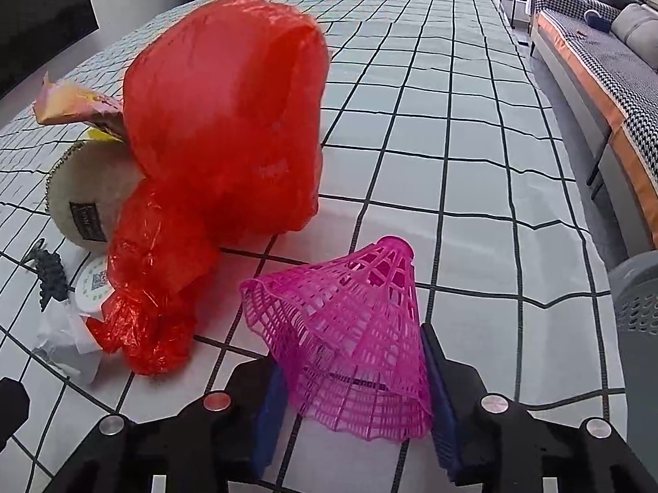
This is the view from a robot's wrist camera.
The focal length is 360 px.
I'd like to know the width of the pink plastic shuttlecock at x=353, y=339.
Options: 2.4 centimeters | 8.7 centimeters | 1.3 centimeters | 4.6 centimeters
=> 4.6 centimeters
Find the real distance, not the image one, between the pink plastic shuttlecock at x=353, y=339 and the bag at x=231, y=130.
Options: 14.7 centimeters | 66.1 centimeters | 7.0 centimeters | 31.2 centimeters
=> 7.0 centimeters
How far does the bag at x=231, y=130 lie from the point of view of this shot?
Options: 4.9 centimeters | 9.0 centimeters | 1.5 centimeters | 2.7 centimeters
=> 9.0 centimeters
